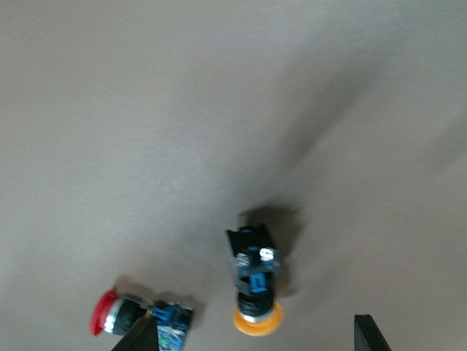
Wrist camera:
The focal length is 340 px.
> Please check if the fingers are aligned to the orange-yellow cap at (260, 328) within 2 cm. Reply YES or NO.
NO
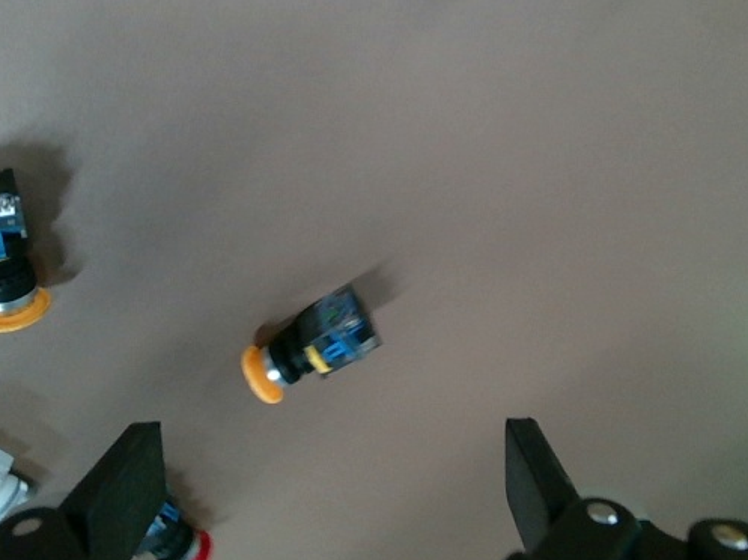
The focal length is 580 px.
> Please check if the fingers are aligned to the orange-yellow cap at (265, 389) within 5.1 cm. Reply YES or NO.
NO
